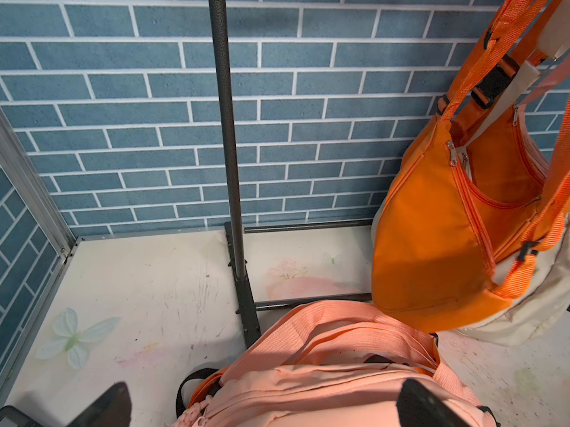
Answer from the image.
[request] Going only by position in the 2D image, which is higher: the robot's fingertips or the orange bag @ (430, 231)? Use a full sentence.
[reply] In the 2D image, the orange bag @ (430, 231) appears higher than the robot's fingertips.
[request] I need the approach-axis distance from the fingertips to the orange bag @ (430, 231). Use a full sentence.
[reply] Counting only the direction the gripper points, the orange bag @ (430, 231) is ahead of the jaw tips by 29 centimetres.
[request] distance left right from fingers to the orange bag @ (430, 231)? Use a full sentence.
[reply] The TCP must translate sideways to align with the orange bag @ (430, 231), by 25 centimetres to the right.
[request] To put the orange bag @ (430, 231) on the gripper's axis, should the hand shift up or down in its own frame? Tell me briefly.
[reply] It's down.
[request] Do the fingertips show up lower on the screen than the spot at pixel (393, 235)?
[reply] Yes.
